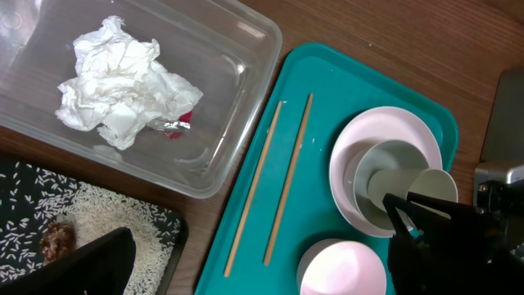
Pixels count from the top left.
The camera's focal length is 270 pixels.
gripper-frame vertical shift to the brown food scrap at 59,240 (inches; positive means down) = 5.7
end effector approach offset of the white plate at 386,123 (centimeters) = 29.7
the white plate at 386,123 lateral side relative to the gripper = right
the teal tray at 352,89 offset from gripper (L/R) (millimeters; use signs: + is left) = -132
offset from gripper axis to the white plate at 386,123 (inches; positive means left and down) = -7.2, 2.6
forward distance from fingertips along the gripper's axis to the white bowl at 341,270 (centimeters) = 18.7
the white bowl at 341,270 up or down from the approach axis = down
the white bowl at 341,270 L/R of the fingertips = right
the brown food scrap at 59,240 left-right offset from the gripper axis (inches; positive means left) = 8.7
